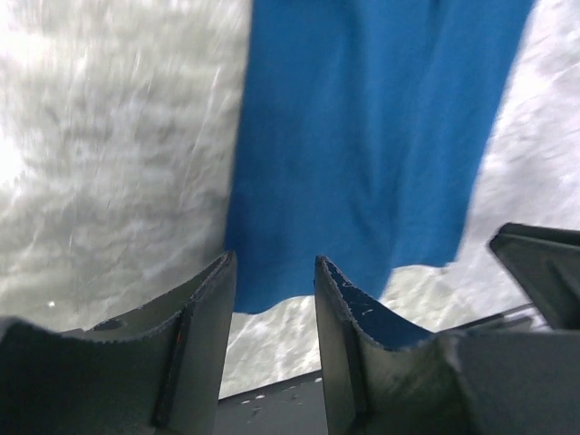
**How far off is pixel 260,415 from whoever took this picture?**
245 millimetres

**How far off is pixel 396,45 from whoever took this picture?**
187 millimetres

**How far off is pixel 40,263 from whoever took this picture?**
139 millimetres

**How far off is pixel 297,230 from whoever took this picture?**
201 millimetres

**How far off is pixel 182,230 from whoever took this picture?**
168 millimetres

**How far off is pixel 444,38 from whoever took this picture?**
213 millimetres

